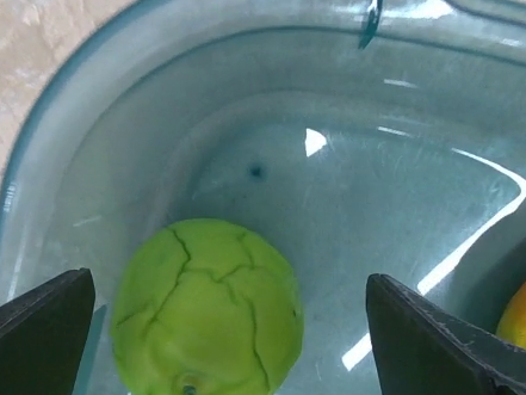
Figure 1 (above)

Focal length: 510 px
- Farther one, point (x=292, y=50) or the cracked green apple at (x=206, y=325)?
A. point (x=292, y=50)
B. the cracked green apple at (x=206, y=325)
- A
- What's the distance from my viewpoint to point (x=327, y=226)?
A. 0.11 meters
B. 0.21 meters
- B
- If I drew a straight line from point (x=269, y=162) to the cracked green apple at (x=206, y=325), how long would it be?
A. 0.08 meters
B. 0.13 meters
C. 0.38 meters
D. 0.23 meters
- A
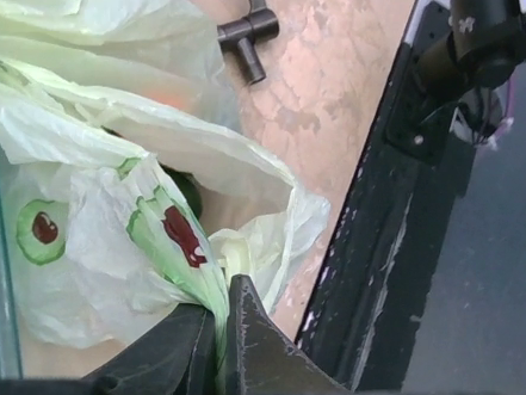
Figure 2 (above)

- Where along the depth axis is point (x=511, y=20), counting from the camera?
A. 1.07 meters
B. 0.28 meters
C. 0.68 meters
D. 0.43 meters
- D
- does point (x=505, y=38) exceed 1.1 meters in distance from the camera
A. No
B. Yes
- A
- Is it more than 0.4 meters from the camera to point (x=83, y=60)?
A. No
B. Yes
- A
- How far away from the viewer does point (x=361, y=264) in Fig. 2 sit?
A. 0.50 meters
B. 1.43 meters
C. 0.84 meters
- A
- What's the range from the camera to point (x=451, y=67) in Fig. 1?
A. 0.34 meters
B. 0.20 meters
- B
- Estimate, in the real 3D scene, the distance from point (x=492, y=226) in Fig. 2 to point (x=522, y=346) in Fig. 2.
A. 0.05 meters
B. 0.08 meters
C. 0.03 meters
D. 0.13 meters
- D
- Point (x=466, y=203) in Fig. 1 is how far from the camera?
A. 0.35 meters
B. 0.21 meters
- B
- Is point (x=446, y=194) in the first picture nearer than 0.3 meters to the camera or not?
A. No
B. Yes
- B
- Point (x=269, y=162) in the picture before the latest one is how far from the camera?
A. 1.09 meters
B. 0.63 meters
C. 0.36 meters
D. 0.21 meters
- D
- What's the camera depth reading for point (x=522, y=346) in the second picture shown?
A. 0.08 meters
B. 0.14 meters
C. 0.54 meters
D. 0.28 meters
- C
